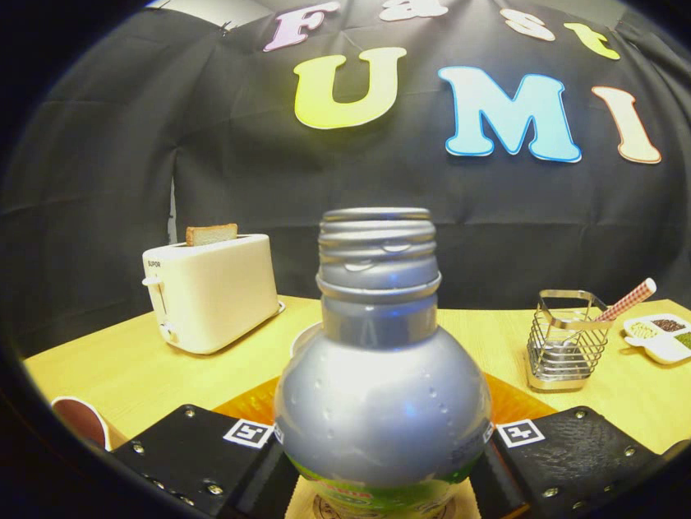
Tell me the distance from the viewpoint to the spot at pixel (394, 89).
Looks like 52.1 cm.
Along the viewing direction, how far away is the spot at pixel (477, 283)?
The depth is 51.4 cm.
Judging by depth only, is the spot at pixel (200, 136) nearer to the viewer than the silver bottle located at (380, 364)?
no
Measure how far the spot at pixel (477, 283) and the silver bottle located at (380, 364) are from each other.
Approximately 52.4 cm.
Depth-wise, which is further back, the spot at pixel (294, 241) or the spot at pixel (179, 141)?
I think the spot at pixel (179, 141).
